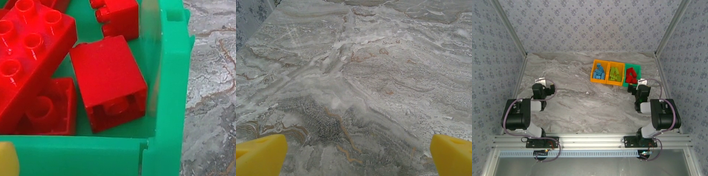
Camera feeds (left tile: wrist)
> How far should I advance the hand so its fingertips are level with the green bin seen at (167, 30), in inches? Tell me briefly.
The approach-axis offset between the TCP and the green bin seen at (167, 30) is 1.1 inches.
